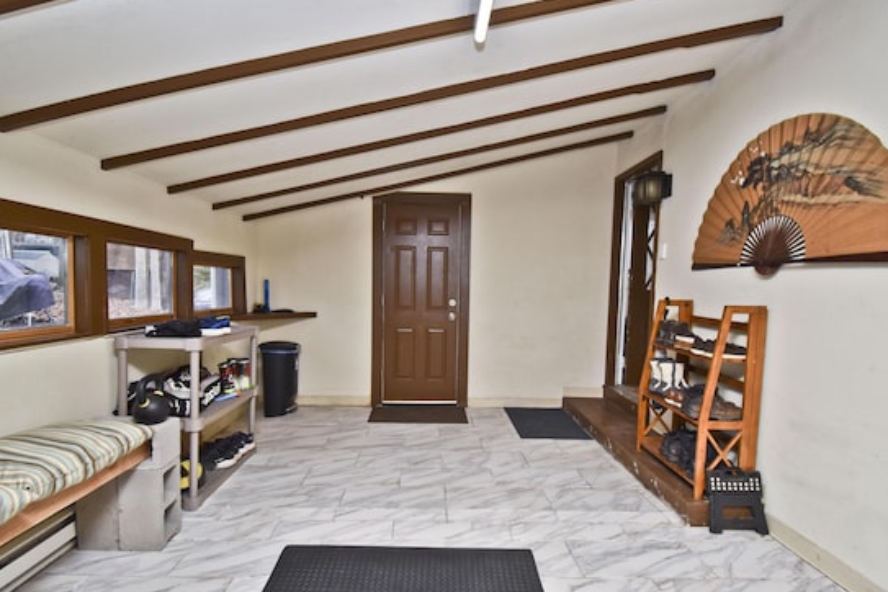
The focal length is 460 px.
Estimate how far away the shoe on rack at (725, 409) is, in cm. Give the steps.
Edge pixels: (710, 410), (741, 410)
Physical size ≈ 16.8 cm
Size in the image = 741 − 710 = 31 px
Distance = focal length × physical size / size in the image = 460 × 16.8 / 31 = 249.3 cm
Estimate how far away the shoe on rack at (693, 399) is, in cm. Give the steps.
Edge pixels: (700, 383), (692, 418)
Physical size ≈ 20.1 cm
Size in the image = √((700 − 692)² + (418 − 383)²) = 36 px
Distance = focal length × physical size / size in the image = 460 × 20.1 / 36 = 256.8 cm
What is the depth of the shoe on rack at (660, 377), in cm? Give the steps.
Edge pixels: (662, 357), (660, 393)
Physical size ≈ 23.5 cm
Size in the image = √((662 − 660)² + (393 − 357)²) = 36 px
Distance = focal length × physical size / size in the image = 460 × 23.5 / 36 = 300.3 cm
